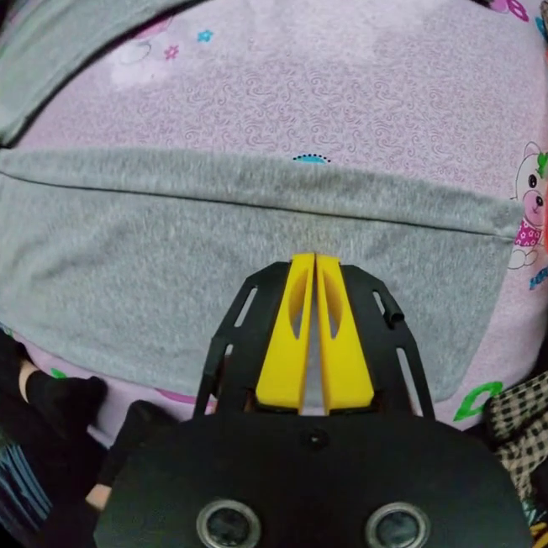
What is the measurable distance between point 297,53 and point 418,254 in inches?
8.72

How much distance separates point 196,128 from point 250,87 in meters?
0.059

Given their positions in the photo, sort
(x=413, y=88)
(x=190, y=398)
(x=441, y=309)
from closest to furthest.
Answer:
(x=413, y=88)
(x=441, y=309)
(x=190, y=398)

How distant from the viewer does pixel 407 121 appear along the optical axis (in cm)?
15.6

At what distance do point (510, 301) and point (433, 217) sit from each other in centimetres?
19.3

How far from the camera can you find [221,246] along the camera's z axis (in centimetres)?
21.1

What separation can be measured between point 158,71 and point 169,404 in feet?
1.433

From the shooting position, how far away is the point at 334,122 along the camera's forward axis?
16.6 centimetres

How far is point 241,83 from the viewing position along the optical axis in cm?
16.0

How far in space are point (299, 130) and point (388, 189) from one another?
0.307 ft

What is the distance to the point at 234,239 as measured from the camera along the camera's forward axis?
0.683ft

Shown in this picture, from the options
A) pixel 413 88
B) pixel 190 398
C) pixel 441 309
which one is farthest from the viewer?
pixel 190 398

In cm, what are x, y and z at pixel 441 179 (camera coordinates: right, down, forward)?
(15.6, -8.8, 17.1)

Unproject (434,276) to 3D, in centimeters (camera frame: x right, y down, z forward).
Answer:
(16.7, 0.6, 20.9)

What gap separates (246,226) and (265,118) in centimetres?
9.4

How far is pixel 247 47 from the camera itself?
0.480 feet

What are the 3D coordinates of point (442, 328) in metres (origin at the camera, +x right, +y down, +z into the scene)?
(0.200, 0.071, 0.232)

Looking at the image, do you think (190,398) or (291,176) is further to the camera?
(190,398)

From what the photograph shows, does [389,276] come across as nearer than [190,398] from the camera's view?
Yes

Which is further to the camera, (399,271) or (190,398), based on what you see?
(190,398)

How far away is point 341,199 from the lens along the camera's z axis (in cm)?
19.0

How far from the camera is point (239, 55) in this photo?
150 mm

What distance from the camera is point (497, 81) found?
11.6cm
